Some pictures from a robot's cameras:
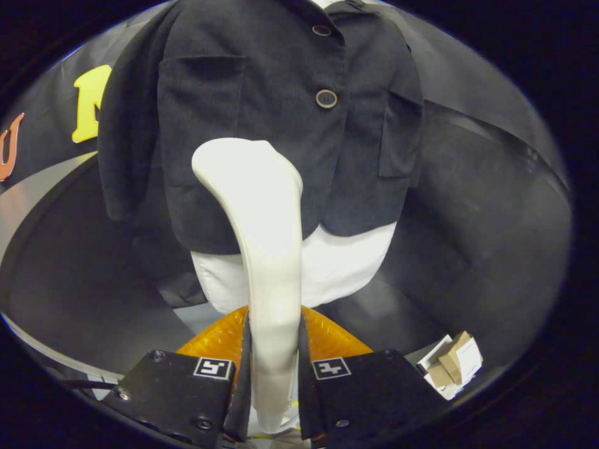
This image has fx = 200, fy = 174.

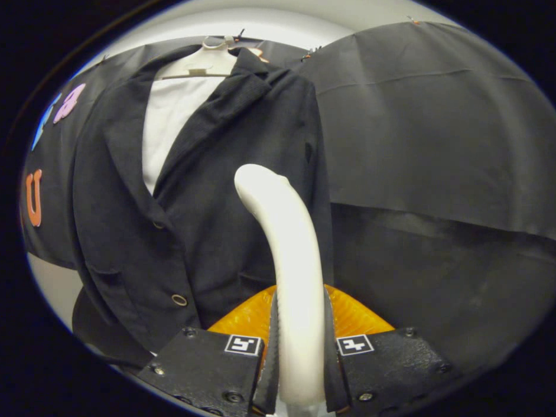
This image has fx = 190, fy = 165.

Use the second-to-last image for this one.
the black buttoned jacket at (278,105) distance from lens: 6in.
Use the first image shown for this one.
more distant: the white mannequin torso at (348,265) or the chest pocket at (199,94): The white mannequin torso.
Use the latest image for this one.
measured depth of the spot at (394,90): 11in.
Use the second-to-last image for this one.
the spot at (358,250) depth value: 11in.
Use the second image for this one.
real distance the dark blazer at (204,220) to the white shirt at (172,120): 6in.
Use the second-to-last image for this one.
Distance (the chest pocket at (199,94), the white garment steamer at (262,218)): 5in.
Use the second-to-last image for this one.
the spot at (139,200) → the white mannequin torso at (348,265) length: 12in.
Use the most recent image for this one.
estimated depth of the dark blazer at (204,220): 8in.
